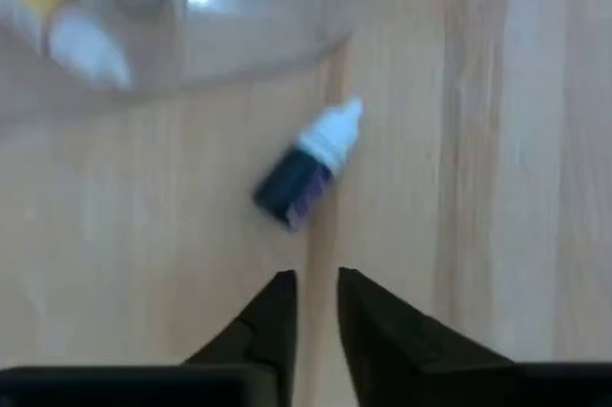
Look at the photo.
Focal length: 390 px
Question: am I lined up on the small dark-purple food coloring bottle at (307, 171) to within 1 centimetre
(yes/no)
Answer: No.

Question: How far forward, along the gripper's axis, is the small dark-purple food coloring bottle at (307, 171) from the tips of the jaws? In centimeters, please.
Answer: 2.5 centimetres.

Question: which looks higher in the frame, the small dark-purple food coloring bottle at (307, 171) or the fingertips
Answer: The small dark-purple food coloring bottle at (307, 171).

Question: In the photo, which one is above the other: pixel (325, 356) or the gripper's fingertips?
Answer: The gripper's fingertips.

